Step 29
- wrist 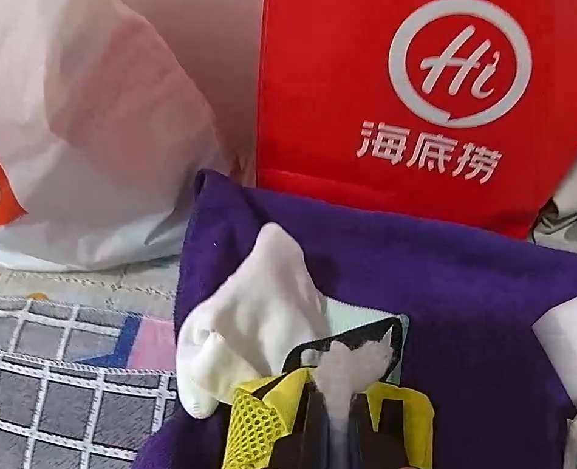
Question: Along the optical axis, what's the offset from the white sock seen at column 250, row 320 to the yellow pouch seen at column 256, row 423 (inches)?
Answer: -1.2

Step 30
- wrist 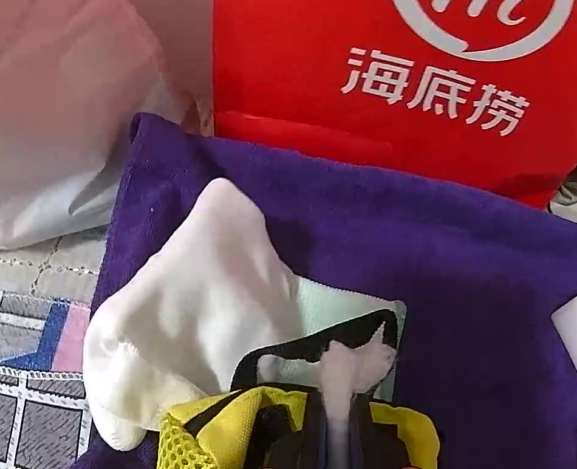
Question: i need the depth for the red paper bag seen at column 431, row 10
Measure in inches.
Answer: 5.3

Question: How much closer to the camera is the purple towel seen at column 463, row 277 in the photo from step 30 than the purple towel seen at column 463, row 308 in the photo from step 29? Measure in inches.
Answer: 1.8

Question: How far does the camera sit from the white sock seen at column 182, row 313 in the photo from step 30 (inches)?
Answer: 4.6

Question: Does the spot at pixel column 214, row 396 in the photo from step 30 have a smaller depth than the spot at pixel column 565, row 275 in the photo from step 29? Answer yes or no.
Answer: Yes.

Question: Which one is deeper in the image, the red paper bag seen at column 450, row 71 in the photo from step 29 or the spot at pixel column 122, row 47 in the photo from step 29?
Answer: red paper bag seen at column 450, row 71 in the photo from step 29

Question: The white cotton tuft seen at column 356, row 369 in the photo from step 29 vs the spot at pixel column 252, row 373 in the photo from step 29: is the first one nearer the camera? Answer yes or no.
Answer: Yes.

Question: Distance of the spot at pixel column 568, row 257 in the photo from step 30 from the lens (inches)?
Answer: 8.2

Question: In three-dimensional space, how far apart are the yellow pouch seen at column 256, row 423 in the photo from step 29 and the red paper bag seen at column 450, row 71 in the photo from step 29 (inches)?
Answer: 8.3

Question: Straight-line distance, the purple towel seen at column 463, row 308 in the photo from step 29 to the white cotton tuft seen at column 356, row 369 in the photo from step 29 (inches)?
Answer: 6.3

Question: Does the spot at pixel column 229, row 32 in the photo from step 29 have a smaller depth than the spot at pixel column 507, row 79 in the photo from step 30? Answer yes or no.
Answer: No.

